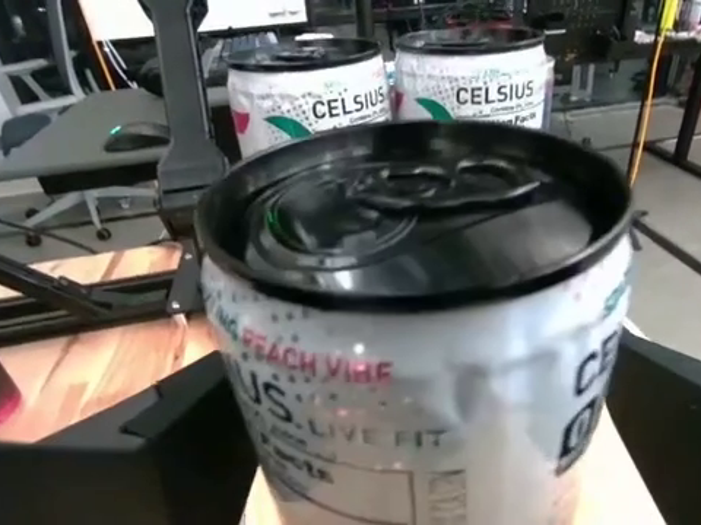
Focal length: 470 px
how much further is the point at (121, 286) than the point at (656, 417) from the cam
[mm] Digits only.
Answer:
513
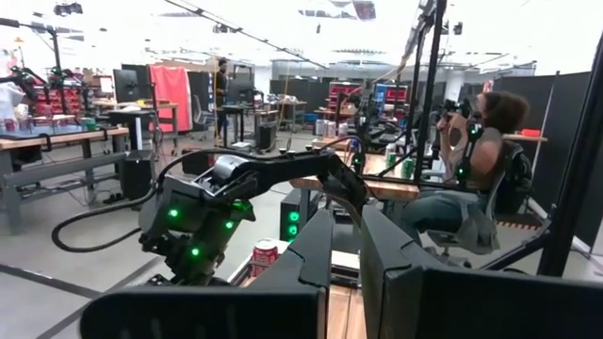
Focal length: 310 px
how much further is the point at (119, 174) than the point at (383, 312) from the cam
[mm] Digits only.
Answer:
3541
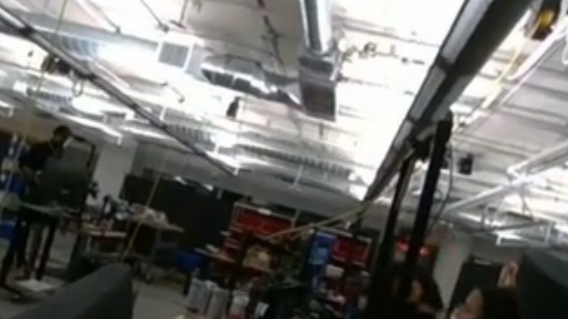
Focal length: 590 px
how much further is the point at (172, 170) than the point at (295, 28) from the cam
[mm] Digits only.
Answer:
990
